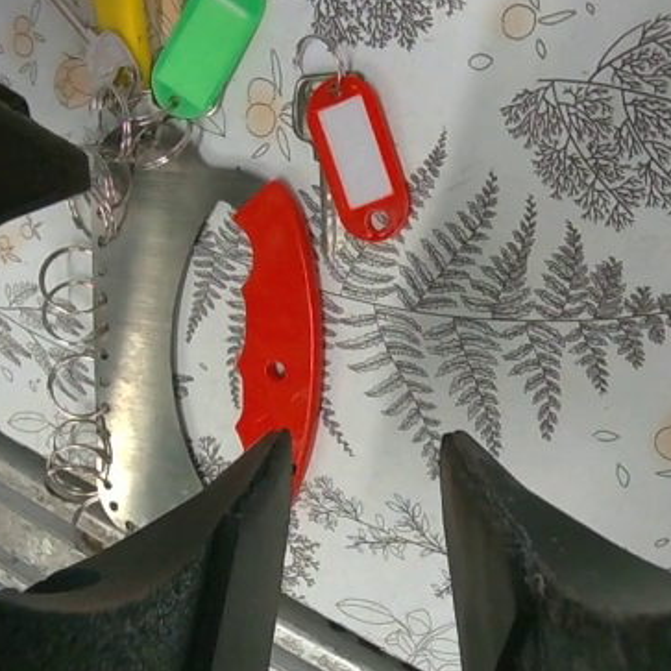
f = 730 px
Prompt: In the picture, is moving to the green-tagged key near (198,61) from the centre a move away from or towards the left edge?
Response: towards

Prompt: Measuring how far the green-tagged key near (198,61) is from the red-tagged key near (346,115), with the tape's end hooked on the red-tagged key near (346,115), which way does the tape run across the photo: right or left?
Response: left

